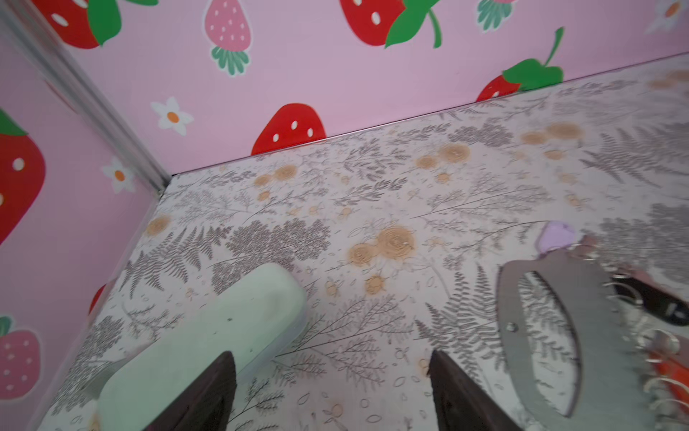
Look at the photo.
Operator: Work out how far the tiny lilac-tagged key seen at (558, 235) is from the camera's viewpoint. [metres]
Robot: 0.243
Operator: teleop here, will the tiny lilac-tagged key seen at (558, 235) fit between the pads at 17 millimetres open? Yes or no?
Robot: no
